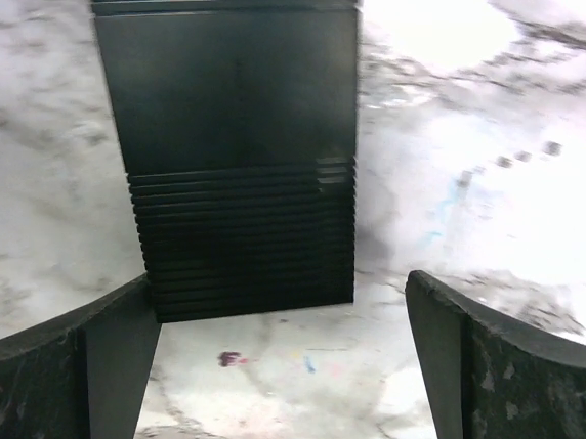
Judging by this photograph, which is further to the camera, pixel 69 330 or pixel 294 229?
pixel 294 229

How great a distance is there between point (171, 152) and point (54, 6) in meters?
0.056

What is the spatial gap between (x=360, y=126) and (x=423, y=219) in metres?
0.046

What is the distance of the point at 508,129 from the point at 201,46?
11.2cm

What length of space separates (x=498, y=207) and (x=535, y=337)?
0.290 feet

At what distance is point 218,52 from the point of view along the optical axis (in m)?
0.101

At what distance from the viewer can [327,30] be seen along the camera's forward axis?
0.335 feet

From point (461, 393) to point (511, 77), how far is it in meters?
0.107

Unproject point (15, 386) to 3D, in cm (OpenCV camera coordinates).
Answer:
(-4.8, 2.9, 7.0)

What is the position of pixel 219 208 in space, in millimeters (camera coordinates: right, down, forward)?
(-21, -3, 117)

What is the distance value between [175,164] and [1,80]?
0.205ft

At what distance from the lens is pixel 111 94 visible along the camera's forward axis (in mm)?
102

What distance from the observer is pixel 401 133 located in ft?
0.464

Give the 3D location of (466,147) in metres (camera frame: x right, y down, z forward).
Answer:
(0.064, -0.026, 0.146)

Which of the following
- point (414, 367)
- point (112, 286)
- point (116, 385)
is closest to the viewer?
point (116, 385)

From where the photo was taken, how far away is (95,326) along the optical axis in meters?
0.097

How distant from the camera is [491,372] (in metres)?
0.080

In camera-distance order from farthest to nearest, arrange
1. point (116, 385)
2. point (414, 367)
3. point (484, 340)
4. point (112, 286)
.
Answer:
point (414, 367), point (112, 286), point (116, 385), point (484, 340)

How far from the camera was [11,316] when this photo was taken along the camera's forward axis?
15.5 centimetres

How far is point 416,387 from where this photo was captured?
193mm

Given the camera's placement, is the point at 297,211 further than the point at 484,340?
Yes

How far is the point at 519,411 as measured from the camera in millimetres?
69
